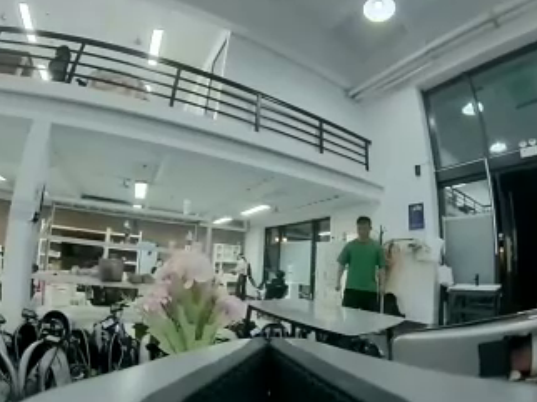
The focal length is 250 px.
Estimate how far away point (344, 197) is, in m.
4.569
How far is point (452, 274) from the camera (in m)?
3.230
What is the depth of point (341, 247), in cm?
464.2
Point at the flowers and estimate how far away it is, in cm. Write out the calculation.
Location: (185, 299)
Edge pixels: (150, 336), (219, 282)
Span in pixels = √((219 - 150)² + (336 - 282)²) = 88 px
Physical span ≈ 11.7 cm
Depth = focal length · physical span / span in pixels = 250 · 11.7 / 88 = 33.2 cm
